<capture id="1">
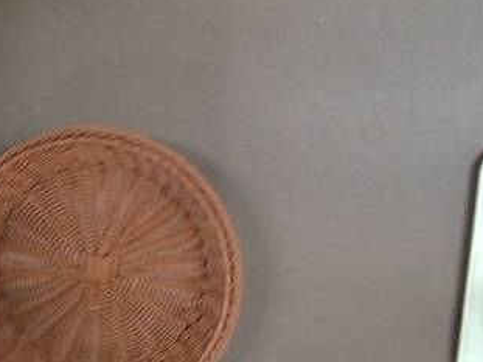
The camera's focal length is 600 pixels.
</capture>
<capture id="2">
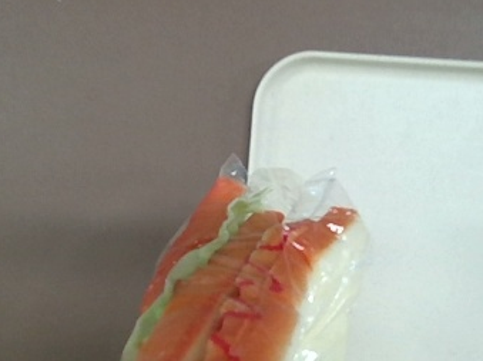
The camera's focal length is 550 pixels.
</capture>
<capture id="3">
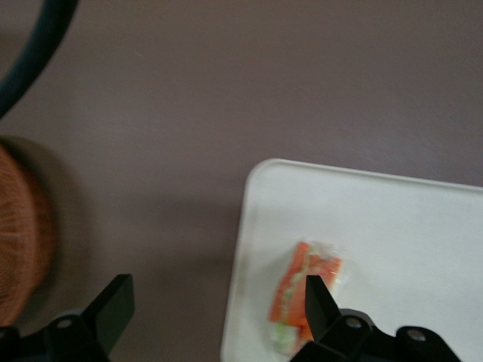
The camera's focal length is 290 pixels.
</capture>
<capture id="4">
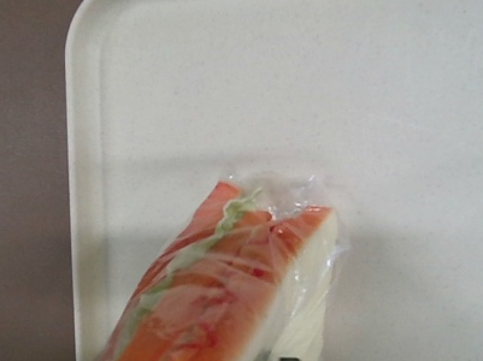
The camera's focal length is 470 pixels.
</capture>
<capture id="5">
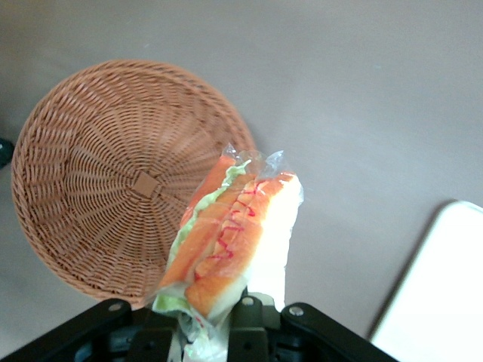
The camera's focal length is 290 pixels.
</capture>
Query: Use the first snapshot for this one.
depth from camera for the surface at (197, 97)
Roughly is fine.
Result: roughly 62 cm
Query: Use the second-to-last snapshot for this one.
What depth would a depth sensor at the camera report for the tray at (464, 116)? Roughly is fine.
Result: roughly 18 cm
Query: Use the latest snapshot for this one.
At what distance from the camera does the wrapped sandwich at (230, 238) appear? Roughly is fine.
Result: roughly 13 cm
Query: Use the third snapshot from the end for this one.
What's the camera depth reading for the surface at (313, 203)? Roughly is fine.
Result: roughly 33 cm
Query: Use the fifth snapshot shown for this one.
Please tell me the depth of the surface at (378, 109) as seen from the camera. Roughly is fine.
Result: roughly 39 cm
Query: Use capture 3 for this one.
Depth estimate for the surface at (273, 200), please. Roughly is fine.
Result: roughly 34 cm
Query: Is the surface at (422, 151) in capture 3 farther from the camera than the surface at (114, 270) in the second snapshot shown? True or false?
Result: false
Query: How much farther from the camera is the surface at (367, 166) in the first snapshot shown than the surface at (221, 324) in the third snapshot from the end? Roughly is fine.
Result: 28 cm
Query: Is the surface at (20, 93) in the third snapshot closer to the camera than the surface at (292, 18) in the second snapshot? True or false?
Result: true
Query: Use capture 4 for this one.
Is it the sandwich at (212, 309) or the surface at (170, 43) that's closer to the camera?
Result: the sandwich at (212, 309)
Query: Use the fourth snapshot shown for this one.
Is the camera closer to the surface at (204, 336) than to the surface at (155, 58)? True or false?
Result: true
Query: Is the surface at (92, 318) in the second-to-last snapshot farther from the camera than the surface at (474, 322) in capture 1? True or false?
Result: false
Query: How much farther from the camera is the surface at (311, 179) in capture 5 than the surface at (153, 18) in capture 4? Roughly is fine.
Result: 18 cm
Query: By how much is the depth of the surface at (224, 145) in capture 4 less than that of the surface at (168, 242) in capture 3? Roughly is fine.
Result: 16 cm
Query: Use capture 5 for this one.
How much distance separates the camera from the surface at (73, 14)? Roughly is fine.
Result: roughly 37 cm
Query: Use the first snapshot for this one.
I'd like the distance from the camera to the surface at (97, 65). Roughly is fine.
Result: roughly 61 cm
